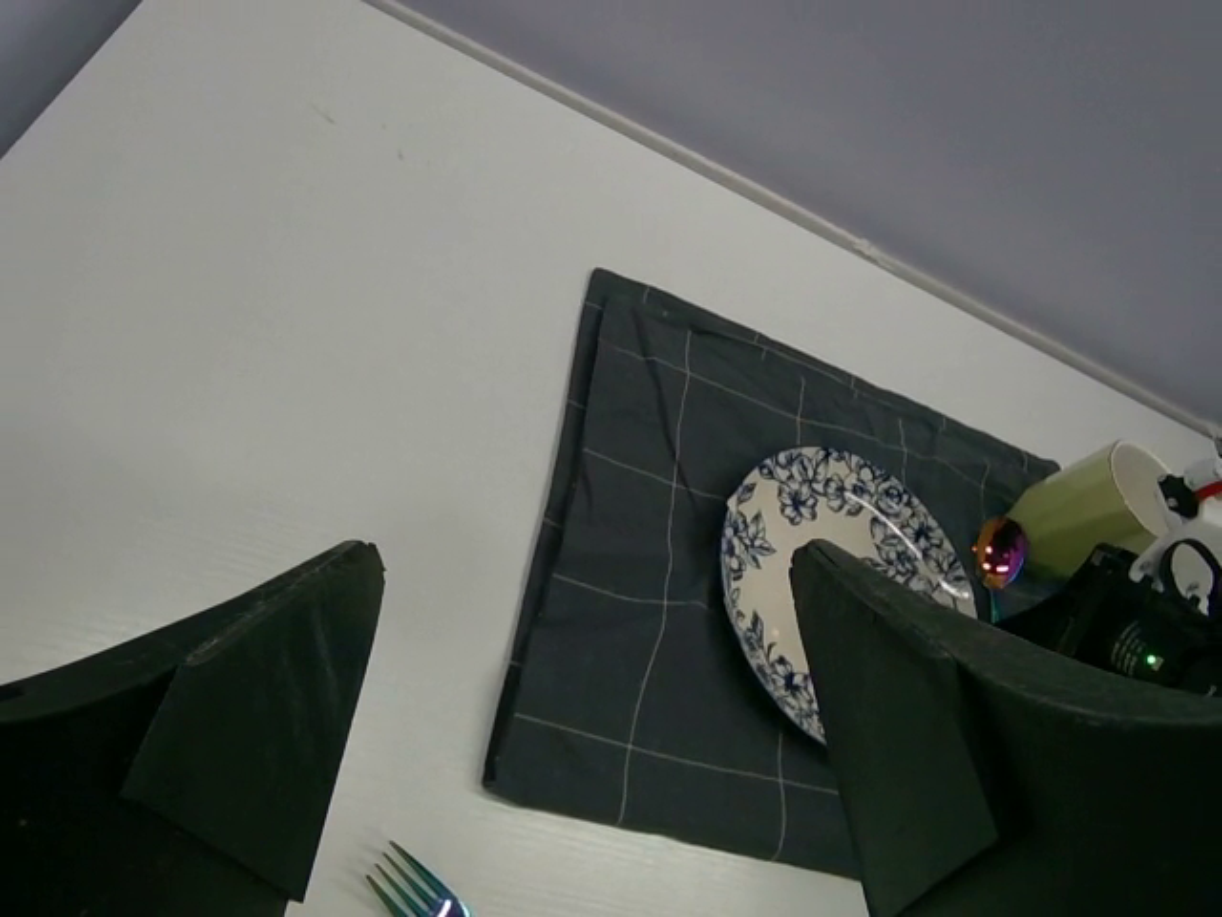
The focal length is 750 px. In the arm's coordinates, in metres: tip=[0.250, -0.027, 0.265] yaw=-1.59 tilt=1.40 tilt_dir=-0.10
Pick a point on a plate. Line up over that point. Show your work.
Plate: at (808, 495)
Where the gripper would land: (388, 739)
Error right in the picture ≈ 0.265 m
Error up in the picture ≈ 0.177 m
Picture right, in the arm's axes = (cos(yaw), sin(yaw)) = (cos(-1.59), sin(-1.59)) = (-0.019, -1.000)
Picture up, in the arm's axes = (-sin(yaw), cos(yaw)) = (1.000, -0.019)
Move = error right * picture right + error up * picture up = 0.265 * (-0.019, -1.000) + 0.177 * (1.000, -0.019) = (0.172, -0.268) m
Target = tip + move = (0.250, -0.027) + (0.172, -0.268) = (0.422, -0.295) m
Distance to move = sqrt(0.172^2 + (-0.268)^2) = 0.318 m
Already lined up (within 0.02 m)? 0.318 >= 0.02, so no
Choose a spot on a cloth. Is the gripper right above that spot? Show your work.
Cloth: at (638, 725)
Where the gripper would land: (388, 739)
Error right in the picture ≈ 0.132 m
Error up in the picture ≈ 0.015 m
Picture right, in the arm's axes = (cos(yaw), sin(yaw)) = (cos(-1.59), sin(-1.59)) = (-0.019, -1.000)
Picture up, in the arm's axes = (-sin(yaw), cos(yaw)) = (1.000, -0.019)
Move = error right * picture right + error up * picture up = 0.132 * (-0.019, -1.000) + 0.015 * (1.000, -0.019) = (0.012, -0.132) m
Target = tip + move = (0.250, -0.027) + (0.012, -0.132) = (0.262, -0.159) m
Distance to move = sqrt(0.012^2 + (-0.132)^2) = 0.133 m
Lined up (within 0.02 m)? 0.133 >= 0.02, so no
